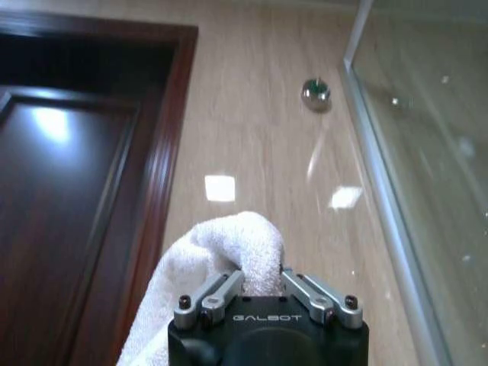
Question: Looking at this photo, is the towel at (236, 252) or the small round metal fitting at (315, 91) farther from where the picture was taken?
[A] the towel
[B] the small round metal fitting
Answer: B

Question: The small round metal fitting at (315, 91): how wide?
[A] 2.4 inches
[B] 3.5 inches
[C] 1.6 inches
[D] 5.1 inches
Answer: B

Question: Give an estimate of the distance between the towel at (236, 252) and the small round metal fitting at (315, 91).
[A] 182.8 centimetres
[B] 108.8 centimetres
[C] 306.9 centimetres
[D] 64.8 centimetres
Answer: D

